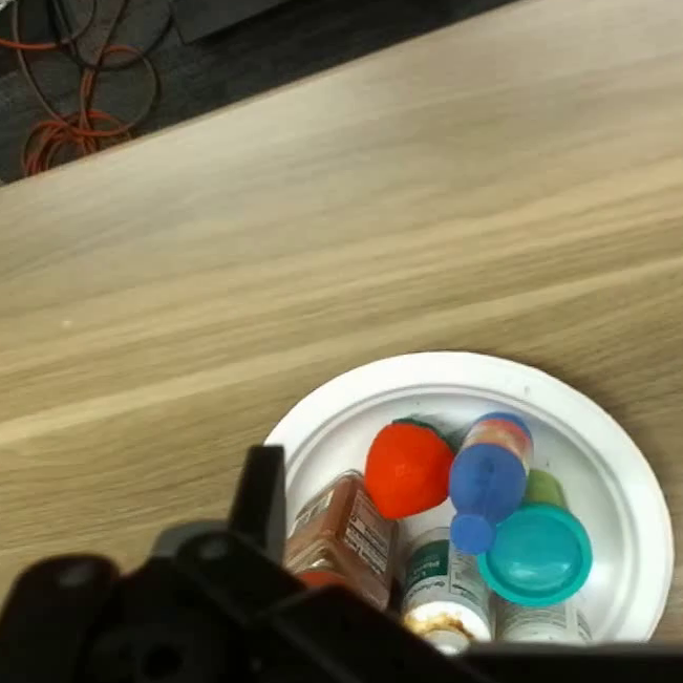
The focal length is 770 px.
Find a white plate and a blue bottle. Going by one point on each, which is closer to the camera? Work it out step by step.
White plate: pixel (445, 387), depth ≈ 37.1 cm
Blue bottle: pixel (487, 479), depth ≈ 30.8 cm
Depths: 30.8 < 37.1
Closer to the camera: blue bottle
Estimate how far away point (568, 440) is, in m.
0.382
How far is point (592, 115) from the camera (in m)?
0.339
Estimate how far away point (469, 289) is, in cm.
37.1
